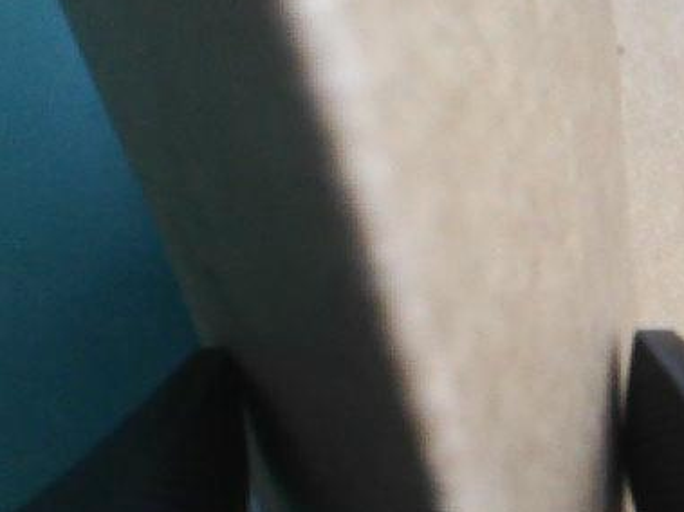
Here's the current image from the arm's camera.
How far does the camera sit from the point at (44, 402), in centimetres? Close to 26.0 centimetres.
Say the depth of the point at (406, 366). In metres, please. Its depth is about 0.080 metres.
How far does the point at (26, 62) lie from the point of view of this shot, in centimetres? Around 25.3 centimetres.
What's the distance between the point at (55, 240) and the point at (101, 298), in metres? Roughly 0.020 metres in a straight line.
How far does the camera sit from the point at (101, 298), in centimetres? Roughly 26.0 centimetres from the viewpoint.
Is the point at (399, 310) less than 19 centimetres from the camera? yes
